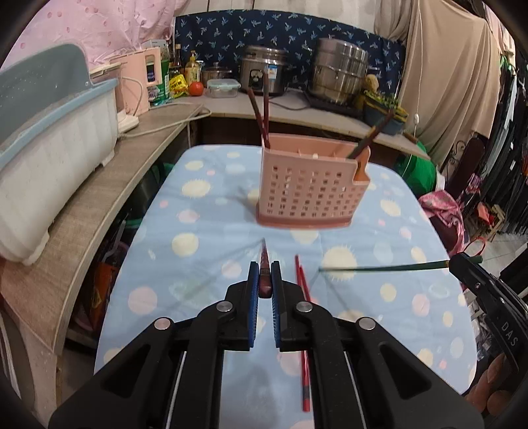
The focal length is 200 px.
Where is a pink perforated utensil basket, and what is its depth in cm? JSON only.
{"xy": [310, 186], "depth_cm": 29.6}
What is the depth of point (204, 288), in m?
0.26
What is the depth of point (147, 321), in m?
0.21
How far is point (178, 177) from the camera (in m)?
0.43
